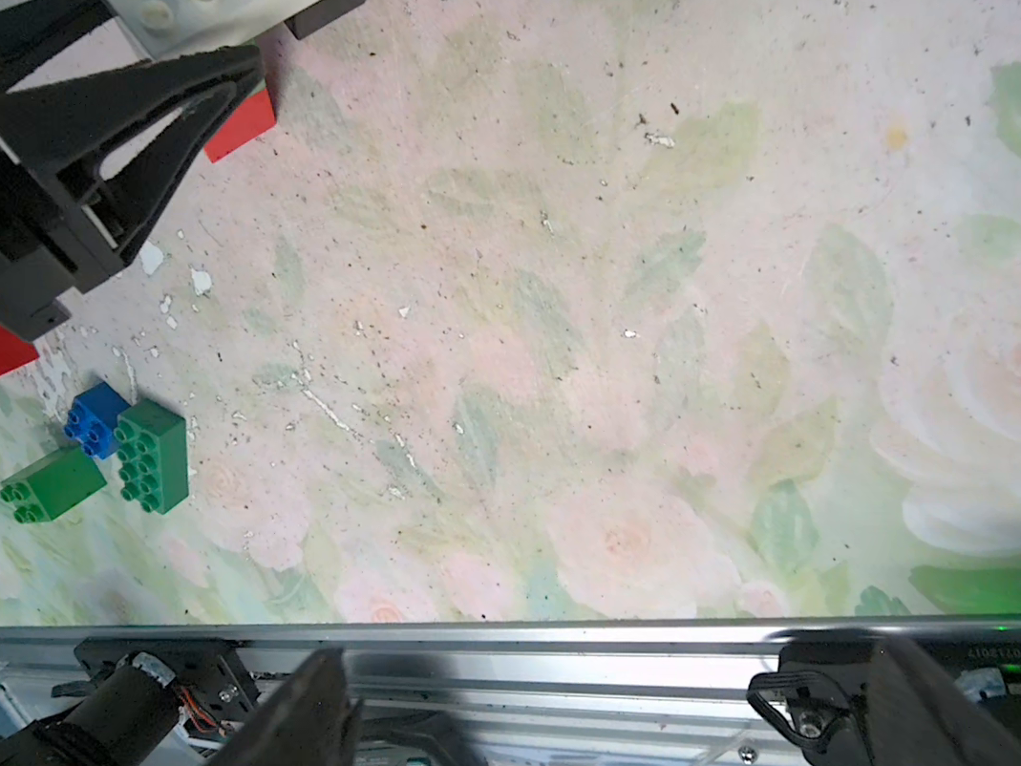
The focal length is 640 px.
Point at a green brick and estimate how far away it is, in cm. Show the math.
Pixel: (149, 431)
Endpoints: (148, 402), (157, 512)
Size in pixels = sqrt((157 - 148)^2 + (512 - 402)^2) = 110 px
Physical size: about 6.8 cm
Depth = focal length * physical size / size in pixels = 640 * 6.8 / 110 = 39.6 cm
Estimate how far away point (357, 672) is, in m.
0.447
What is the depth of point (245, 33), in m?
0.225
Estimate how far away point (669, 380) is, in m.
0.284
